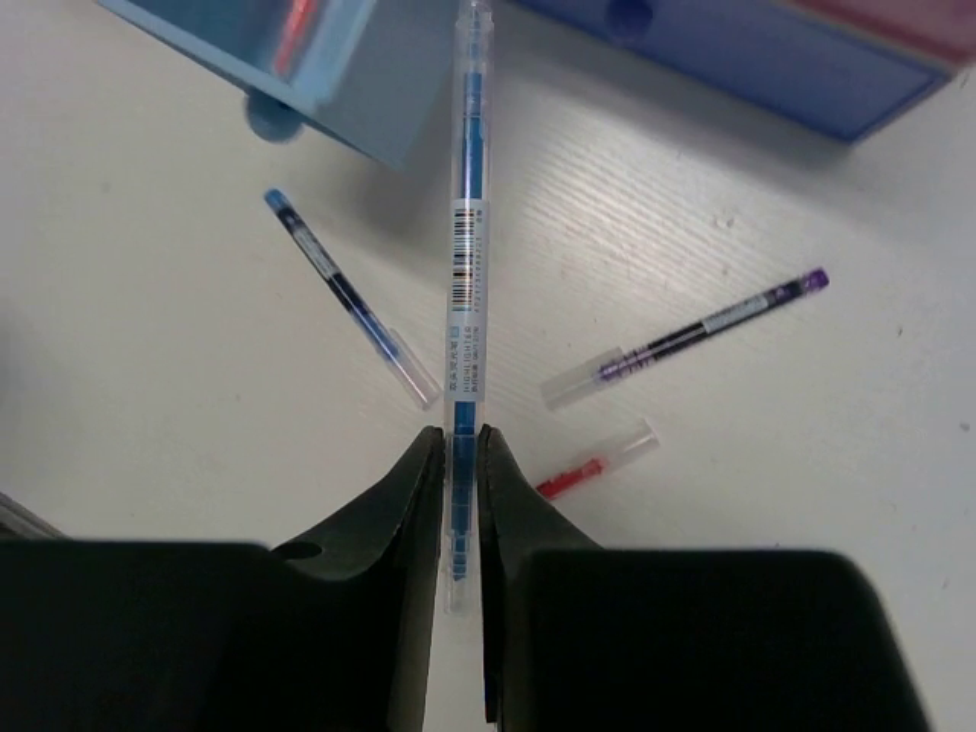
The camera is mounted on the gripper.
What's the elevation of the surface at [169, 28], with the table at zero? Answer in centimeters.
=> Its height is 15.4 centimeters.
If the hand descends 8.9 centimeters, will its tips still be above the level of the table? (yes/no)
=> yes
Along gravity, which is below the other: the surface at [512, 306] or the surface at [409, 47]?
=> The surface at [512, 306] is lower.
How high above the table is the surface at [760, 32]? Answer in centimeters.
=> Its height is 5.8 centimeters.
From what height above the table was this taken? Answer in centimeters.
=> The camera is at 30.2 centimeters.
